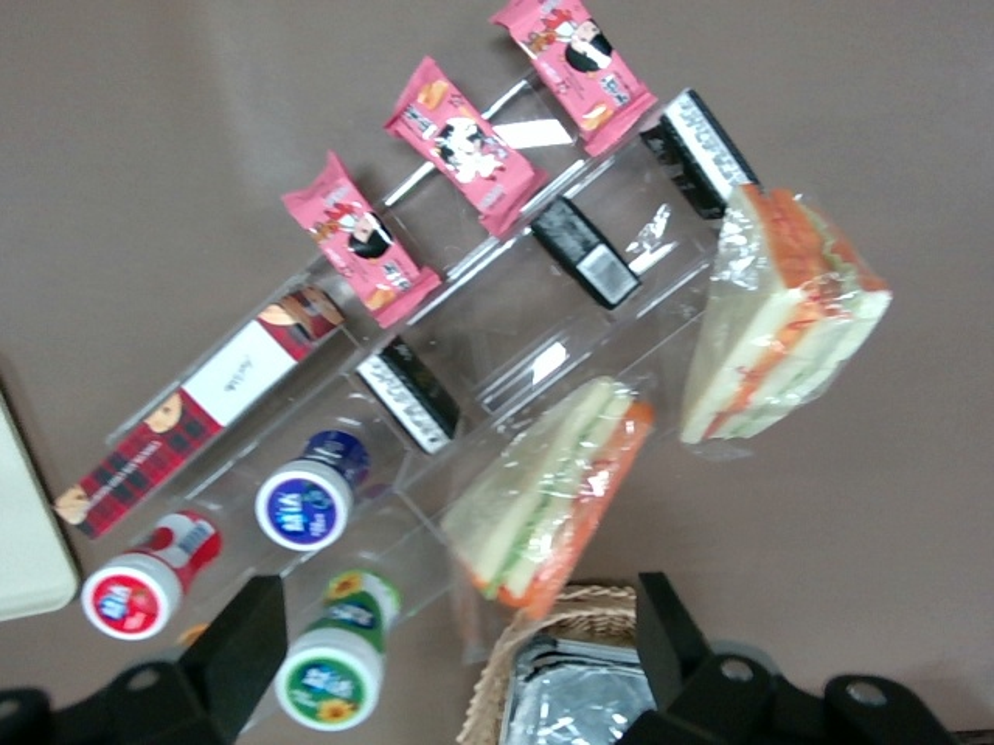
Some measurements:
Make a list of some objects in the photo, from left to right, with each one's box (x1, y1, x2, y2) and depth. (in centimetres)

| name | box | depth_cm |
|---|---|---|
| white plastic object | [0, 394, 78, 621] | 57.3 |
| red plaid cookie box | [54, 286, 343, 537] | 40.4 |
| clear plastic display rack | [140, 74, 716, 638] | 50.5 |
| pink snack packet | [283, 151, 440, 327] | 43.0 |
| small black box | [357, 337, 460, 455] | 37.5 |
| pink snack packet | [385, 57, 547, 234] | 40.8 |
| wrapped sandwich | [441, 377, 654, 618] | 29.5 |
| woven basket | [457, 585, 635, 745] | 53.0 |
| pink snack packet | [491, 0, 657, 155] | 39.8 |
| silver foil packet | [500, 635, 655, 745] | 52.1 |
| small black box | [531, 197, 640, 309] | 35.1 |
| small black box | [640, 88, 758, 220] | 33.9 |
| wrapped sandwich | [680, 185, 891, 444] | 24.9 |

